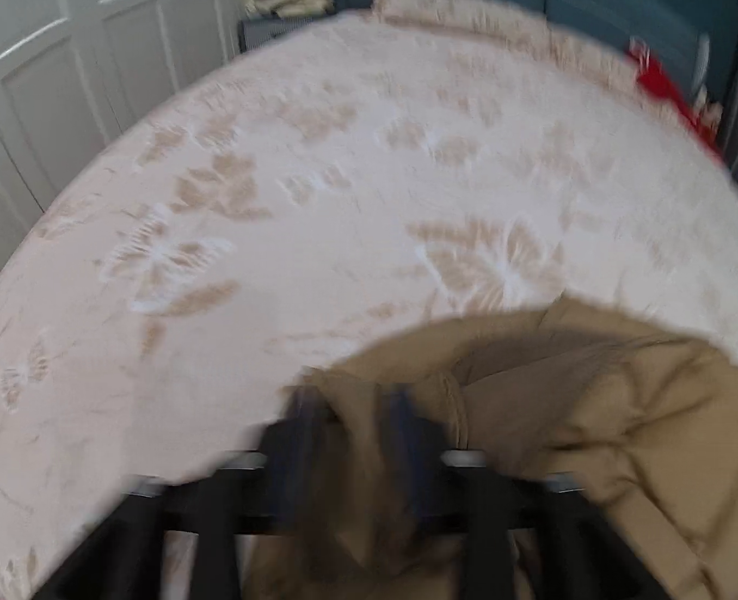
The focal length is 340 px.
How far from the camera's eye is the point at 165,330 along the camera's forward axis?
0.194 m

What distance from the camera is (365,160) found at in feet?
1.038

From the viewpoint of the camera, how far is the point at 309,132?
1.134ft

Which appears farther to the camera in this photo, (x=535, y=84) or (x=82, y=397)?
(x=535, y=84)

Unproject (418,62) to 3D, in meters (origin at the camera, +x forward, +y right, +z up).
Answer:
(0.562, 0.109, 0.486)

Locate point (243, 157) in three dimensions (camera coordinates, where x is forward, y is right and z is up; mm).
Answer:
(310, -128, 149)

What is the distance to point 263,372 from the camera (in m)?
0.186

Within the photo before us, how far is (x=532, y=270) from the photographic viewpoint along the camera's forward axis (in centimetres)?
25.5

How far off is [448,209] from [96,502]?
343 mm

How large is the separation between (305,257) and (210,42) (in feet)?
5.077

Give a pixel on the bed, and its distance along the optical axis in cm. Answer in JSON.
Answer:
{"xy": [291, 192], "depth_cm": 28.0}

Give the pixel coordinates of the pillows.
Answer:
(455, 12)

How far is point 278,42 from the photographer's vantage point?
0.641m

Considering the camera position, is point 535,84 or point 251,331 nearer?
point 251,331

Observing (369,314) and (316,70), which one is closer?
(369,314)

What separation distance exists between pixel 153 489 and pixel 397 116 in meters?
0.440

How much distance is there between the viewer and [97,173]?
0.297 meters

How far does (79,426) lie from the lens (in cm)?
14.5

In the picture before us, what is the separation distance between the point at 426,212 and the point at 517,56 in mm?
939

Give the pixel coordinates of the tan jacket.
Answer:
(591,437)
